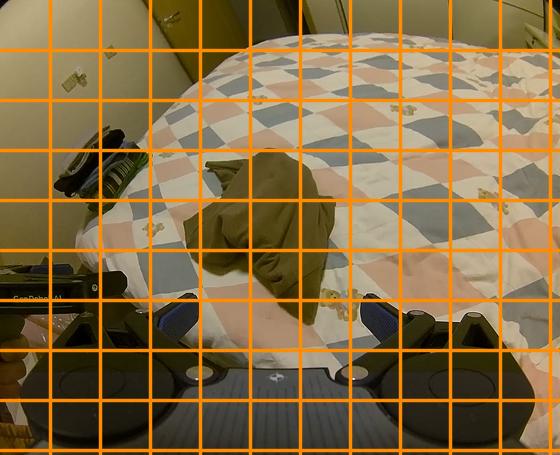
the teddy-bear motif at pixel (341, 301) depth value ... 27.6 cm.
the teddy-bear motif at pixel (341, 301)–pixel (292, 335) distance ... 6.6 cm.
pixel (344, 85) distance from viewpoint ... 54.3 cm.
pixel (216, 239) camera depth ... 32.4 cm.
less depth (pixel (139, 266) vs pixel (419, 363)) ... Pixel (419, 363).
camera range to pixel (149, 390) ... 4.6 cm.
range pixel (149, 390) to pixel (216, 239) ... 28.3 cm.
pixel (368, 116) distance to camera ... 45.3 cm.
